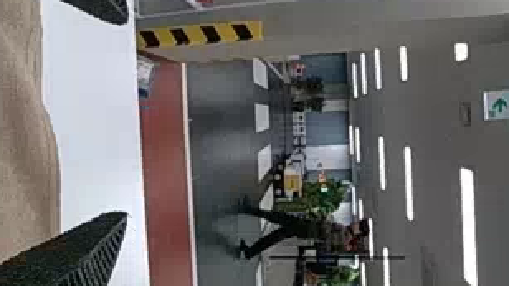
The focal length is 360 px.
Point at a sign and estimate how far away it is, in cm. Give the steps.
Location: (498, 98)
Edge pixels: (500, 91), (500, 119)
Size in pixels = 119 − 91 = 28 px
True size ≈ 22.0 cm
Distance = focal length × true size / size in pixels = 360 × 22.0 / 28 = 282.9 cm
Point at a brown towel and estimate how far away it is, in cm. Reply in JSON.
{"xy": [14, 205], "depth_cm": 30.5}
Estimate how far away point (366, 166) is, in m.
9.455
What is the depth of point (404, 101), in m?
6.442
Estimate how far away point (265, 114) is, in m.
7.964
